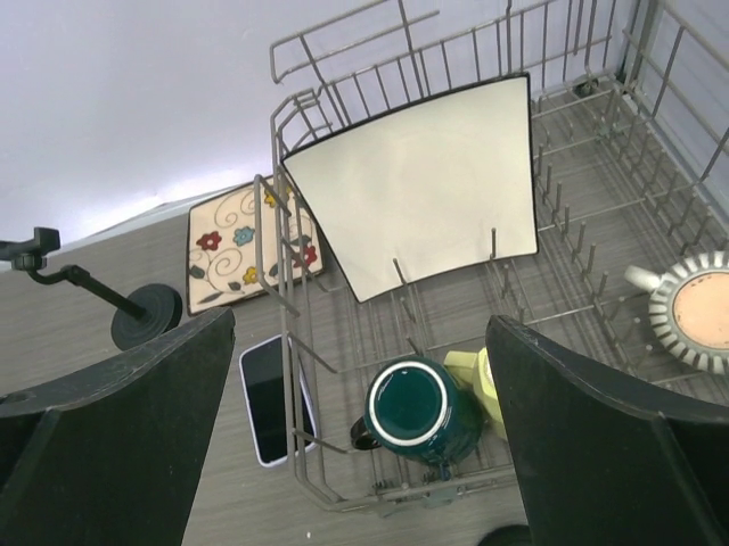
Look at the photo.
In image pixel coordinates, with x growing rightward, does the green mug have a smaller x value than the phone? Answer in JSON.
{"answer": "no"}
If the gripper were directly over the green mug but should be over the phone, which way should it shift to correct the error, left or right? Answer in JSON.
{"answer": "left"}
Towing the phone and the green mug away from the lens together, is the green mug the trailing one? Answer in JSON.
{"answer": "yes"}
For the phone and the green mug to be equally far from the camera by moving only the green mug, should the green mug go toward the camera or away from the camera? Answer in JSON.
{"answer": "away from the camera"}
